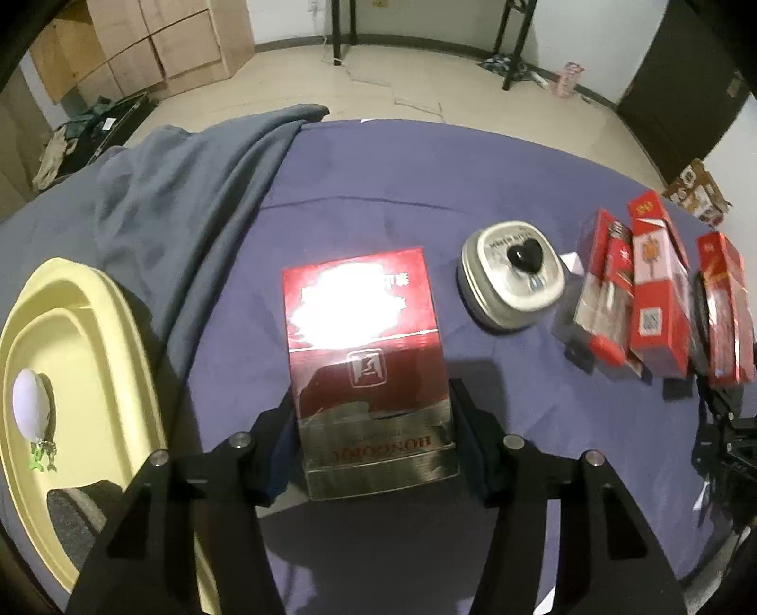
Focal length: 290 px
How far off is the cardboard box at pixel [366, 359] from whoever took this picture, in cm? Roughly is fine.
That's 10 centimetres.
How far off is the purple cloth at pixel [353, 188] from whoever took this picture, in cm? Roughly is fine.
That's 16 centimetres.
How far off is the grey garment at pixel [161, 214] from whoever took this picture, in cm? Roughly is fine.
That's 14 centimetres.
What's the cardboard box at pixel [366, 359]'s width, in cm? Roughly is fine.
Just about 5 centimetres.
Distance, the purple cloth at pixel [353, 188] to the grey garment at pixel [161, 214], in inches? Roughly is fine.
It comes to 5 inches.
